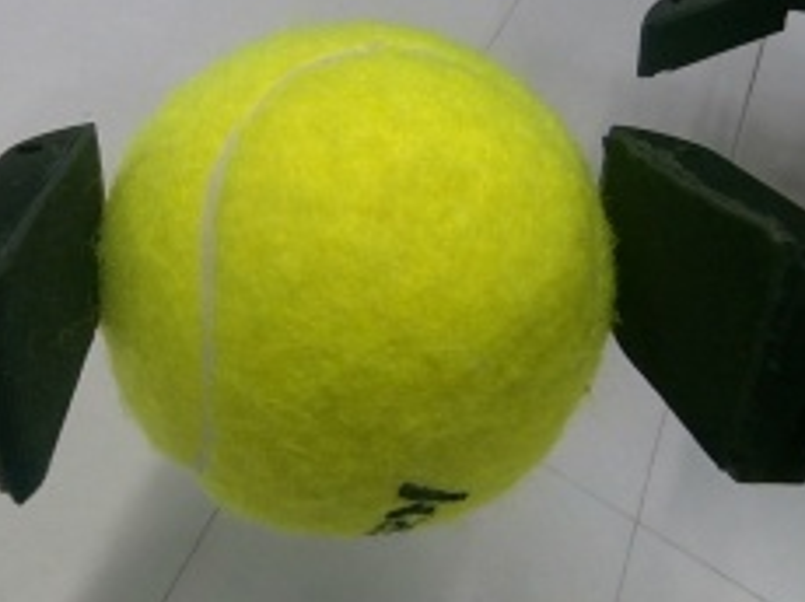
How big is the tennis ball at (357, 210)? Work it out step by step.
Real size ≈ 6.3 cm
Endpoints: (357, 22), (357, 533)
Size in pixels = 533 - 22 = 511 px
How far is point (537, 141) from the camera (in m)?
0.090
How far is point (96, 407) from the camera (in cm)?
17.2
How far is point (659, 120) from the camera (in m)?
0.269
